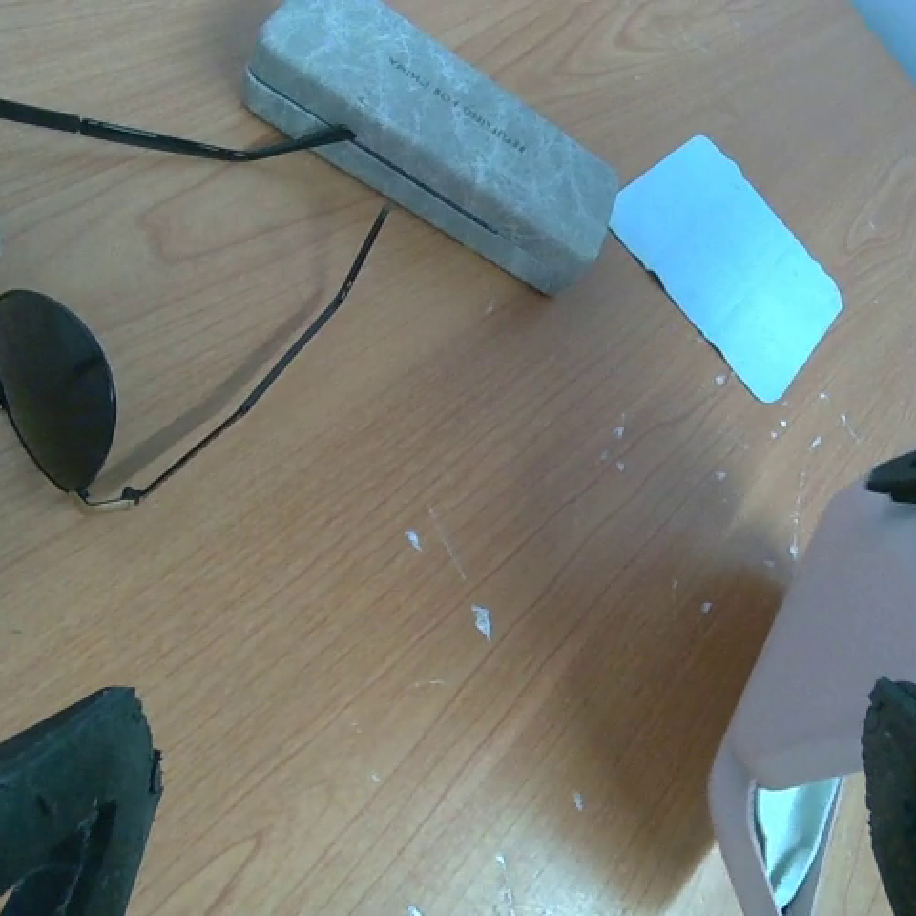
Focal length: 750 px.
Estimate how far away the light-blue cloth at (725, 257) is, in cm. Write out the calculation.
True span ≈ 13.9 cm
Edges: (650, 170), (809, 354)
Span in the image = √((809 - 650)² + (354 - 170)²) = 243 px
Depth = focal length · true span / span in the image = 750 · 13.9 / 243 = 42.9 cm
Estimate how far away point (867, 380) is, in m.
0.448
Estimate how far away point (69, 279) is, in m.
0.246
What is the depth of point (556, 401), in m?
0.326
